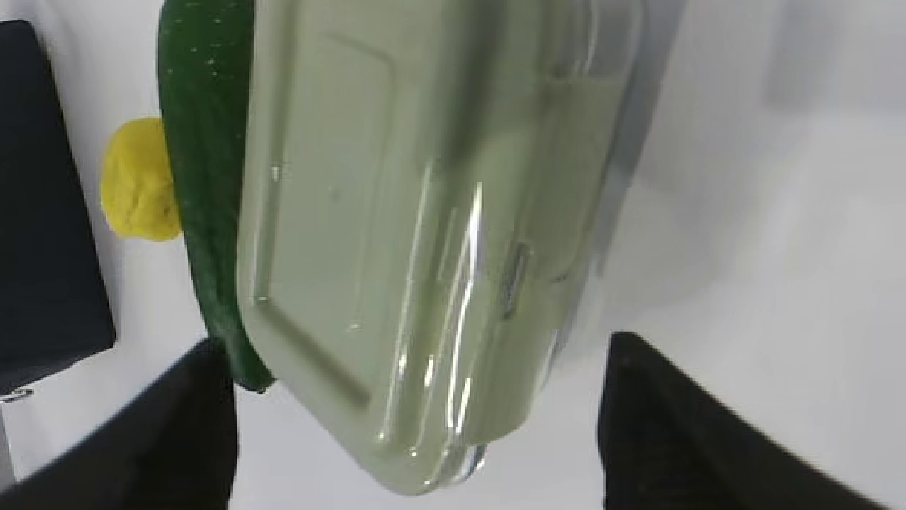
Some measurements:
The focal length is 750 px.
If the gripper sweeps from the far right of the camera view to the far left, does it pass the lemon before or after passing its current position? After
Measuring the gap starting at the gripper and ending at the cucumber, which direction would the ruler point, from the camera's view, right or left? Left
If you stood in front of the camera looking at it, would the lemon be on your right? Yes
